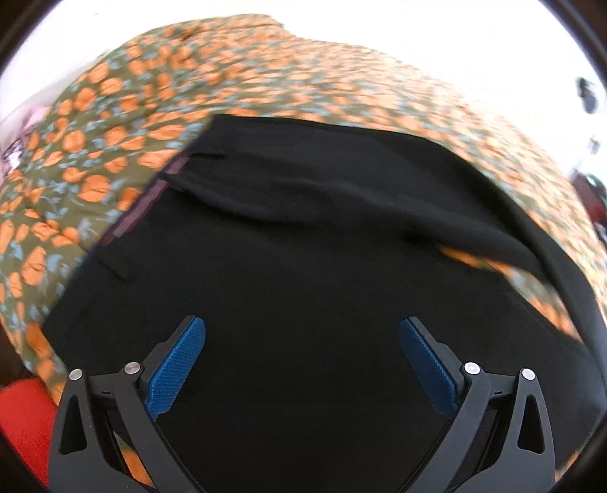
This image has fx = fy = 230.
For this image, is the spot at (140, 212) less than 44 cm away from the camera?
yes
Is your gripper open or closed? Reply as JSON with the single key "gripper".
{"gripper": "open"}
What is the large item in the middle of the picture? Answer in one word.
Garment
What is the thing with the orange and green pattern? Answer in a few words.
A patterned cloth
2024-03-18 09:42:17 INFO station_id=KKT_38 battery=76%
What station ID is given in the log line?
The station ID is KKT_38.
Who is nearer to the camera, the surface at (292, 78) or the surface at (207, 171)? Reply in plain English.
the surface at (207, 171)
